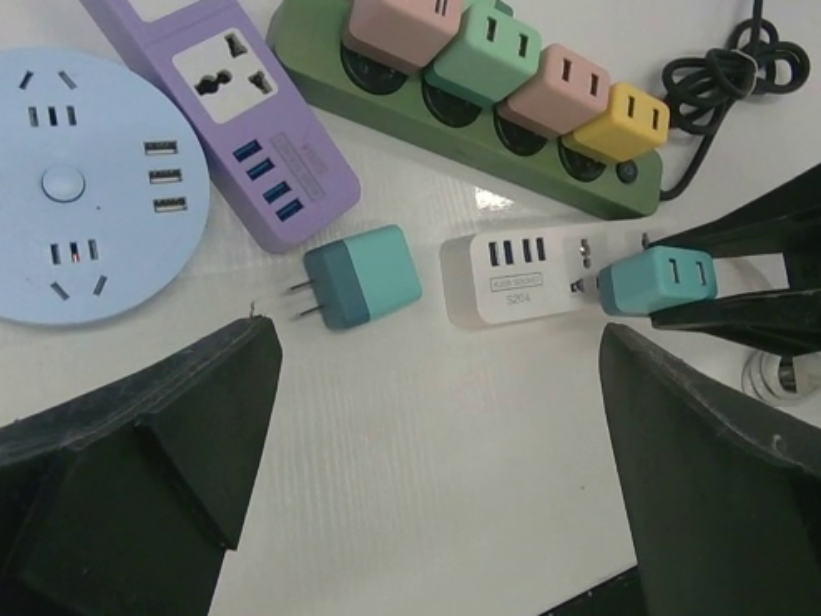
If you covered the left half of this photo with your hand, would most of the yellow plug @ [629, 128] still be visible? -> yes
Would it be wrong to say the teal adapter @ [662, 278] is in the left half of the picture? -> yes
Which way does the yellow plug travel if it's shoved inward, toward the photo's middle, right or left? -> left
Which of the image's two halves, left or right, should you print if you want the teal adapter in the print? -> right
